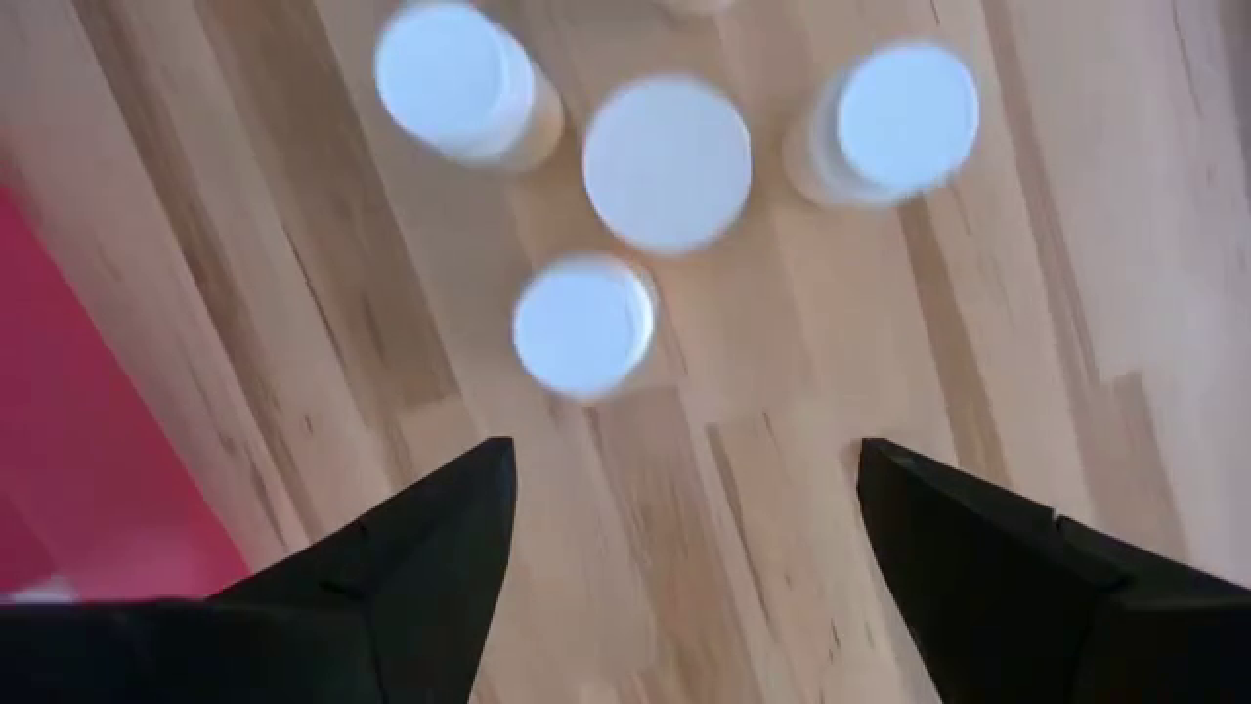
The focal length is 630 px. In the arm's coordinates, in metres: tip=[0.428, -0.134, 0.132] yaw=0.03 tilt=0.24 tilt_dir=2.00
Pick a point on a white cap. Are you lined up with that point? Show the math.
White cap: pixel (667, 155)
Going straight down, the gripper lands at: (698, 354)
Gap right in the image ≈ -0.009 m
Gap up in the image ≈ 0.062 m
Image right, in the arm's axes = (cos(yaw), sin(yaw)) = (cos(0.03), sin(0.03)) = (1.000, 0.030)
Image up, in the arm's axes = (-sin(yaw), cos(yaw)) = (-0.030, 1.000)
Move = gap right × image right + gap up × image up = -0.009 × (1.000, 0.030) + 0.062 × (-0.030, 1.000) = (-0.011, 0.062) m
Target = tip + move = (0.428, -0.134) + (-0.011, 0.062) = (0.417, -0.072) m
Length of the move = √((-0.011)² + 0.062²) = 0.063 m
Lined up (within 0.02 m)? 0.063 ≥ 0.02, so no
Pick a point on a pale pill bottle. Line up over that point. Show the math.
Pale pill bottle: pixel (884, 133)
Going straight down, the gripper lands at: (698, 354)
Gap right in the image ≈ 0.046 m
Gap up in the image ≈ 0.067 m
Image right, in the arm's axes = (cos(yaw), sin(yaw)) = (cos(0.03), sin(0.03)) = (1.000, 0.030)
Image up, in the arm's axes = (-sin(yaw), cos(yaw)) = (-0.030, 1.000)
Move = gap right × image right + gap up × image up = 0.046 × (1.000, 0.030) + 0.067 × (-0.030, 1.000) = (0.044, 0.068) m
Target = tip + move = (0.428, -0.134) + (0.044, 0.068) = (0.472, -0.066) m
Length of the move = √(0.044² + 0.068²) = 0.081 m
Lined up to begin with (within 0.02 m)? 0.081 ≥ 0.02, so no
